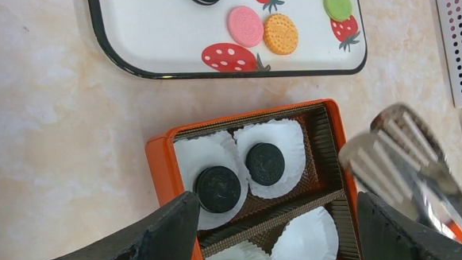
Which way should the wrist shift in the image, left or right, to go from hovering above the white paper cup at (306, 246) to hovering above the black cookie at (217, 183)? Left
Which side of the black cookie at (217, 183), left or right, should a spoon go if it must sit between the black cookie at (217, 183) and the white paper cup in the picture? Right
Treating the image as a 2D array with row 0 at the bottom, is the orange cookie at (281, 33) in a lower-numbered row than the white paper cup? No
Reading the picture upward from its lower edge, which comes last, the orange cookie at (281, 33) or the white paper cup? The orange cookie
Suppose the image is mirrored top-to-bottom; is the pink cookie at (246, 25) then positioned lower in it than the black cookie at (217, 183)? Yes
